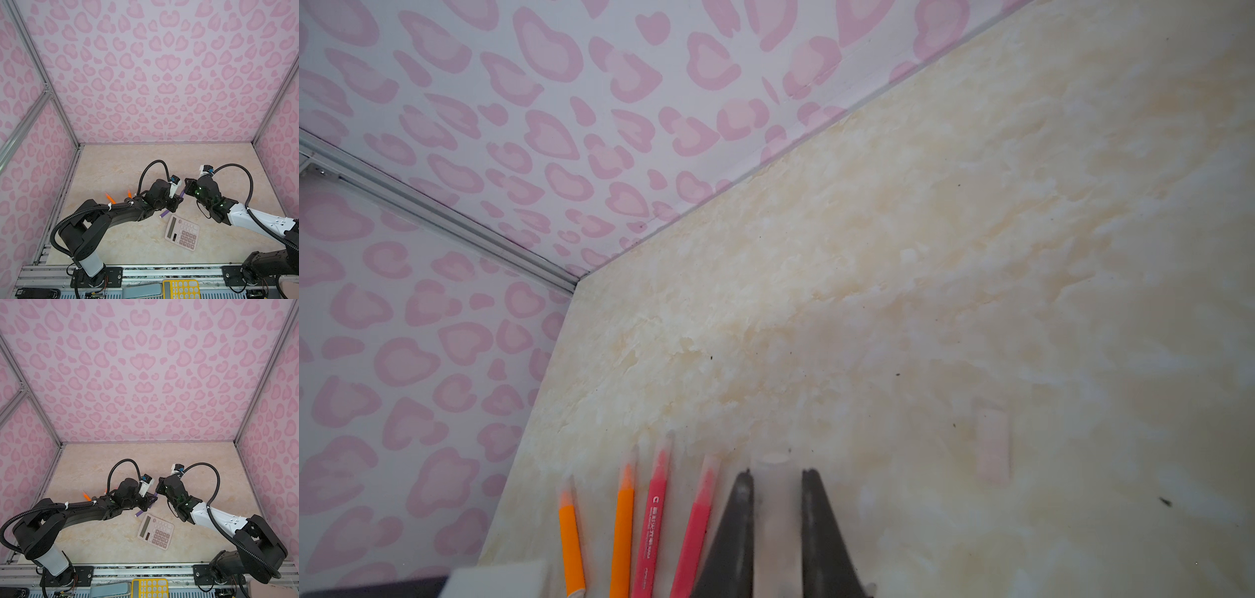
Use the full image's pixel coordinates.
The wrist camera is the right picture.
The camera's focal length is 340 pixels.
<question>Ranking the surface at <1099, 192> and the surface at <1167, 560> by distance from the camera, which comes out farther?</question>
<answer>the surface at <1099, 192></answer>
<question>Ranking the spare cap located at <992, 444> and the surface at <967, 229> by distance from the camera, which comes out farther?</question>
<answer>the surface at <967, 229></answer>
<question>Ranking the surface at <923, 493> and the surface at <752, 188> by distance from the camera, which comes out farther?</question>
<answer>the surface at <752, 188></answer>
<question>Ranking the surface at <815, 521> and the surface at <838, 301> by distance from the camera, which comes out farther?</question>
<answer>the surface at <838, 301></answer>
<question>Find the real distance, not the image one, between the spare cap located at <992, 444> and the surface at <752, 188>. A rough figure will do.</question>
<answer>about 38 cm</answer>
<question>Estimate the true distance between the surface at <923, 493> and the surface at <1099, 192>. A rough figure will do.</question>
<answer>about 21 cm</answer>
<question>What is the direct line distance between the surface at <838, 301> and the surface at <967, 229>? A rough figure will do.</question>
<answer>about 11 cm</answer>
